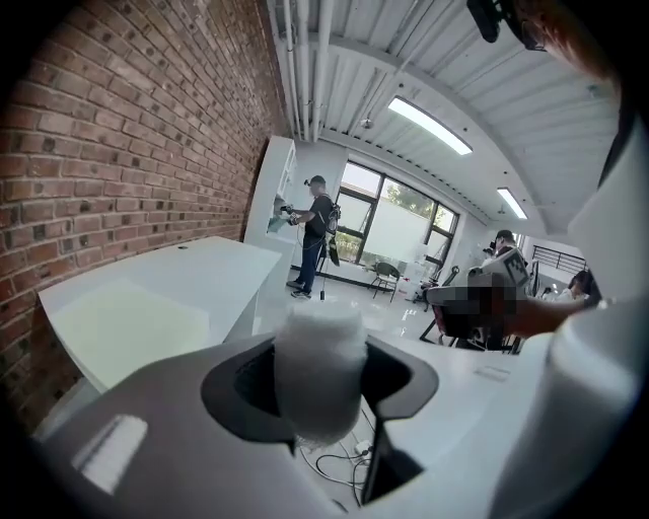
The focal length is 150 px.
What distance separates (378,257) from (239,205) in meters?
3.298

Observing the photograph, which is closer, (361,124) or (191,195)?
(191,195)

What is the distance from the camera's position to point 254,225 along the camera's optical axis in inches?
65.55

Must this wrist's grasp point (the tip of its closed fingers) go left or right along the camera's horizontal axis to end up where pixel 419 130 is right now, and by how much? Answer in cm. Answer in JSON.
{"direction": "right", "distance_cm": 154.3}

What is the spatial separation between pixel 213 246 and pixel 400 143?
334.0 cm

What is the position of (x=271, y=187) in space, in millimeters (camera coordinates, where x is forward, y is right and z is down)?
(1577, -543, -787)

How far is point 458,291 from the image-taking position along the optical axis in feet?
0.570

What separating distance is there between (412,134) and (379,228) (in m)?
2.128

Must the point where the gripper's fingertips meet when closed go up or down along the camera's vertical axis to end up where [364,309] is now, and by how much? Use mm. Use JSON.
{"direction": "down", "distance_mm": 788}

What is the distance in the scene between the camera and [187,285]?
1.446ft

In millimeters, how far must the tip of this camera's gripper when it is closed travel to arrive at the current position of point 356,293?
2958

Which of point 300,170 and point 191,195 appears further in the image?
point 300,170

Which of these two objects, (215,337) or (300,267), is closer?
(215,337)

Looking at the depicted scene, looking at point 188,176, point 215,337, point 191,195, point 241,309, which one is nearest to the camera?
point 215,337

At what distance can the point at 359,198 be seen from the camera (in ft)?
10.871

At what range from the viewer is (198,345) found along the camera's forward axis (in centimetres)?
24.5

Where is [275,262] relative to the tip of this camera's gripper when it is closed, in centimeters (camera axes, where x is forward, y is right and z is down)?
(88.2, -30.4, -2.3)

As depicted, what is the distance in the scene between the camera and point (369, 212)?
3.426m

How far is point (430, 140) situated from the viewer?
1.838 metres

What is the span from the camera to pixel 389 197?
11.159 ft

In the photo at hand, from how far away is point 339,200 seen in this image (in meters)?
3.289

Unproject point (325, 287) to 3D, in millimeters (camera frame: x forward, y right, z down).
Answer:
(2811, 91, 558)

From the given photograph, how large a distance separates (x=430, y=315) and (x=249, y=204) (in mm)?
3765

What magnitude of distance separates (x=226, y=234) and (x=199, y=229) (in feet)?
1.453

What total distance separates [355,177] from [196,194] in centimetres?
323.0

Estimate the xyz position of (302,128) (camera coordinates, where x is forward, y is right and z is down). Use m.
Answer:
(2.157, -0.296, -2.220)

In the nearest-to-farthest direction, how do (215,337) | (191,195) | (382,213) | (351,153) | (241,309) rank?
(215,337)
(241,309)
(191,195)
(351,153)
(382,213)
